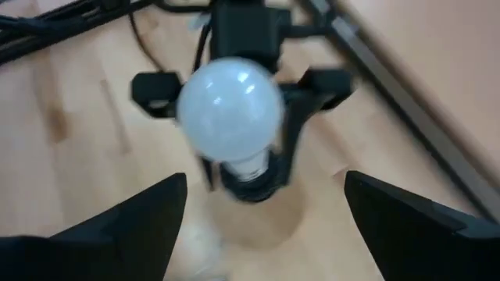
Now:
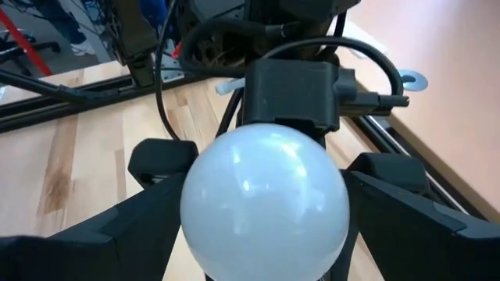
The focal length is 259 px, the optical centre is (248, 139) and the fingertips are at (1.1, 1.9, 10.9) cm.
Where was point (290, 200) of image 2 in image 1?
[244, 109]
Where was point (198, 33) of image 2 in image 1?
out of view
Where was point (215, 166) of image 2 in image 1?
[196, 93]
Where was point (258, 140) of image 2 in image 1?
[223, 72]
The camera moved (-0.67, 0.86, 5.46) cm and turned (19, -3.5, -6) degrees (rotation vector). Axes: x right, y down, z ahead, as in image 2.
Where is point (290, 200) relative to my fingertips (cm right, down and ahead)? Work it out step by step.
Match in image 1: (244, 109)
Lens distortion: small
Without the rotation = (244, 109) rotated by (-19, 3.5, 6) degrees = (259, 196)
Shift in x = 259 - 290 = -31 px
Pixels from centre = 259 - 248 = 11 px
Depth = (focal length · move right - pixels from centre · move ahead) / shift = (259 · (-0.67) - 11 · 5.46) / (-31) = (-173.53 - 60.06) / (-31) = -233.59 / (-31) = 7.5 cm
Right of the camera = (x - centre x) · depth / focal length = (290 - 248) · 7.5 / 259 = 1.2 cm
Down from the camera = (y - centre y) · depth / focal length = (200 - 139) · 7.5 / 259 = 1.8 cm
From the fingertips = (right, down, depth) - fingertips = (1.2, 1.8, 7.5) - (1.1, 1.9, 10.9) = (0.1, -0.1, -3.4) cm
Between the fingers? maybe
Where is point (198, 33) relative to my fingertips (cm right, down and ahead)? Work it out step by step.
Match in image 1: out of view, so can't triangulate
Depth by eye ≈ 21.4 cm
Right of the camera ≈ -4.2 cm
Down from the camera ≈ -8.9 cm
From the fingertips = (right, down, depth) - fingertips = (-4.2, -8.9, 21.4) - (1.1, 1.9, 10.9) = (-5.3, -10.8, 10.5) cm
Between the fingers? no
